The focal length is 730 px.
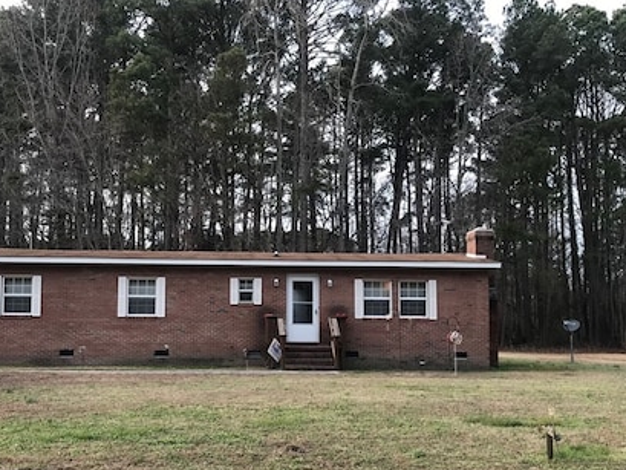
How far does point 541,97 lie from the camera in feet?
129

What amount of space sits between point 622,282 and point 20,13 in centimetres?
3427

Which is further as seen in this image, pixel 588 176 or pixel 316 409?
pixel 588 176

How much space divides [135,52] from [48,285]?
18386mm

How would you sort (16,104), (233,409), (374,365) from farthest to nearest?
(16,104), (374,365), (233,409)

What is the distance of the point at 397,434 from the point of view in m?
8.54

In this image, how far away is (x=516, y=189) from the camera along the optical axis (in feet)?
124

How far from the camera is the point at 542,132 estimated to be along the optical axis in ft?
129

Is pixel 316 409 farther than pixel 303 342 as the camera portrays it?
No

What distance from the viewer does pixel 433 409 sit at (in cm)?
1071

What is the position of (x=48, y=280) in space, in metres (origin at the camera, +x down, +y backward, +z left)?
(1.26, -19.76, 7.26)

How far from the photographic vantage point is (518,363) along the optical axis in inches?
917

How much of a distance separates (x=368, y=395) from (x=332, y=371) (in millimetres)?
6152

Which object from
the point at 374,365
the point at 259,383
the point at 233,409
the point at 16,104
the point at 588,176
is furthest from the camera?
the point at 588,176

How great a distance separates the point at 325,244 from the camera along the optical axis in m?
39.4

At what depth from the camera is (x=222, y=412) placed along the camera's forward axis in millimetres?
9958

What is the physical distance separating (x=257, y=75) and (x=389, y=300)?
18618 mm

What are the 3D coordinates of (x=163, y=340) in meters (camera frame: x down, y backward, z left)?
(2.91, -19.89, 4.13)

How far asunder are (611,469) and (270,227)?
102 feet

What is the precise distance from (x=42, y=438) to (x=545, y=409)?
7.12 m

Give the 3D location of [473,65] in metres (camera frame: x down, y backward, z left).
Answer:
(-8.59, -37.95, -8.12)

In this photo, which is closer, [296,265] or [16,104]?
[296,265]

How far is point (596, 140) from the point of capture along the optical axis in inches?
1626
